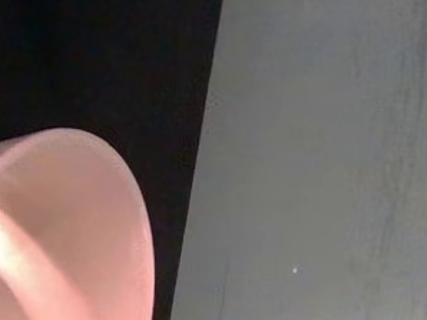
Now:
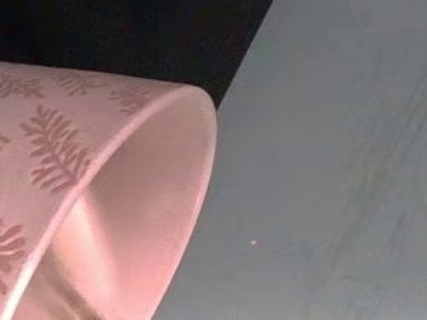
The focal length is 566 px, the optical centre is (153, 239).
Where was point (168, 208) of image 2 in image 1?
[117, 252]
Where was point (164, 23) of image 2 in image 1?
[93, 92]
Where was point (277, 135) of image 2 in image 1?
[283, 161]
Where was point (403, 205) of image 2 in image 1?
out of view
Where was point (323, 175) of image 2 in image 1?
[340, 183]
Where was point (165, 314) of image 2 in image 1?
out of view
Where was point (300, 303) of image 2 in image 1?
[362, 315]
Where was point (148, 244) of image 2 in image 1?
[114, 292]
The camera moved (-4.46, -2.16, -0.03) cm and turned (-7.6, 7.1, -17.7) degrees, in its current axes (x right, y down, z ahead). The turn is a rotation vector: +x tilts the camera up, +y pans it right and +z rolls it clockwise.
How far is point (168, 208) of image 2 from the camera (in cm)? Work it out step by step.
Same point in image 1: (117, 252)
Lens distortion: small
Without the rotation = (117, 252) rotated by (7.6, -7.1, 17.7) degrees = (56, 155)
Disparity in x = 56 - 168 = -112 px
Pixels from centre = 56 - 153 = -97 px
Depth = (focal length * move right - pixels from centre * move ahead) / disparity = (566 * (-4.46) - (-97) * (-0.03)) / (-112) = (-2524.36 - 2.91) / (-112) = -2527.27 / (-112) = 22.6 cm
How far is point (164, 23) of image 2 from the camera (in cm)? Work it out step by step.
Same point in image 1: (93, 92)
Lens distortion: small
Without the rotation = (93, 92) rotated by (7.6, -7.1, 17.7) degrees = (80, -17)
Disparity in x = 80 - 164 = -84 px
Pixels from centre = 80 - 153 = -73 px
Depth = (focal length * move right - pixels from centre * move ahead) / disparity = (566 * (-4.46) - (-73) * (-0.03)) / (-84) = (-2524.36 - 2.19) / (-84) = -2526.55 / (-84) = 30.1 cm
